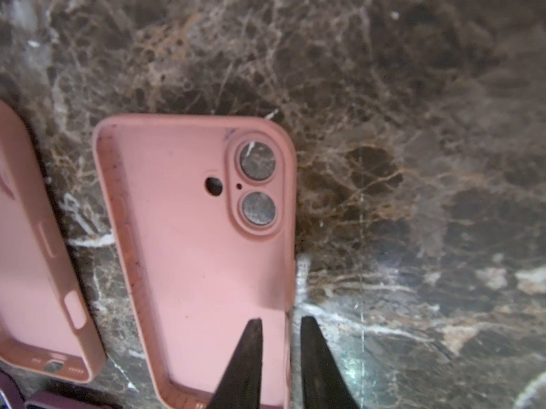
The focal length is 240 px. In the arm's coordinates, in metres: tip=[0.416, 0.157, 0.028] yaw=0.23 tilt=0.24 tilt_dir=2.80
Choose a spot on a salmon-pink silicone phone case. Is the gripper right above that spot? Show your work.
Salmon-pink silicone phone case: at (6, 257)
Spot straight below the gripper: (284, 307)
Gap right in the picture ≈ -0.154 m
Gap up in the picture ≈ 0.007 m
Picture right, in the arm's axes = (cos(yaw), sin(yaw)) = (cos(0.23), sin(0.23)) = (0.974, 0.228)
Picture up, in the arm's axes = (-sin(yaw), cos(yaw)) = (-0.228, 0.974)
Move = gap right × picture right + gap up × picture up = -0.154 × (0.974, 0.228) + 0.007 × (-0.228, 0.974) = (-0.152, -0.028) m
Goal = tip + move = (0.416, 0.157) + (-0.152, -0.028) = (0.264, 0.129) m
Length of the move = √((-0.152)² + (-0.028)²) = 0.155 m
Lined up (within 0.02 m)? 0.155 ≥ 0.02, so no
